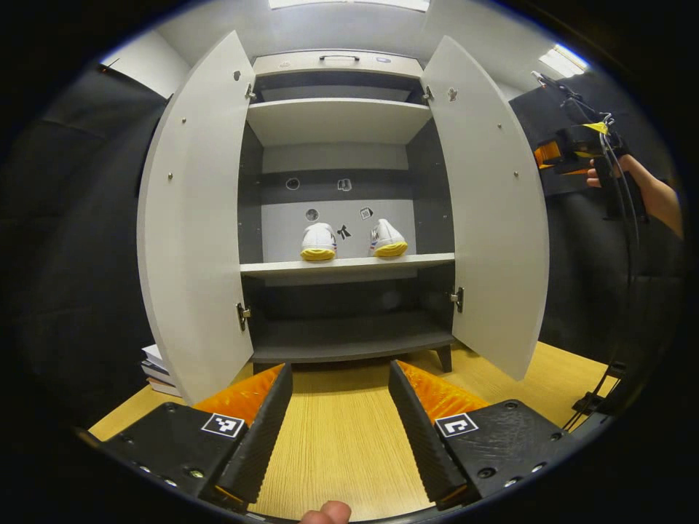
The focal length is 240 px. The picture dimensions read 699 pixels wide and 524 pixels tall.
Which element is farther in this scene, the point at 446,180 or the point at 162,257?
the point at 446,180

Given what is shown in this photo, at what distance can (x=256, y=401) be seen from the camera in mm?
91

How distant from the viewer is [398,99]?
0.574 m

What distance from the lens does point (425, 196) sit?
23.80 inches

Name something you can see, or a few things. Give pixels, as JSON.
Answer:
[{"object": "shoe cabinet", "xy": [338, 65]}, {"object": "wooden floor", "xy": [335, 444]}]

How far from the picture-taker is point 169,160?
17.6cm

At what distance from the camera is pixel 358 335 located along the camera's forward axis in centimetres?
50.9

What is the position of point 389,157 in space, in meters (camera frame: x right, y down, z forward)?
(0.132, -0.394, 0.695)

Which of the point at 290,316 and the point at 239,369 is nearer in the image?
the point at 239,369

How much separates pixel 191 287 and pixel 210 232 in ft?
0.346

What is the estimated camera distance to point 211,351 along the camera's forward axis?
0.847ft

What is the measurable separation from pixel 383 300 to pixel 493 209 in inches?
18.42

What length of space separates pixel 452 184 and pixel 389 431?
565 mm

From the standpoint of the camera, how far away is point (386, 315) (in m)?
0.642

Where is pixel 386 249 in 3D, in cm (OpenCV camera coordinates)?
(7.1, -2.7, 43.3)

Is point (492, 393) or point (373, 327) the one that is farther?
point (373, 327)

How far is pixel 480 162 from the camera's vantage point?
32.8 cm

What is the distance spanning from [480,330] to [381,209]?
19.56 inches
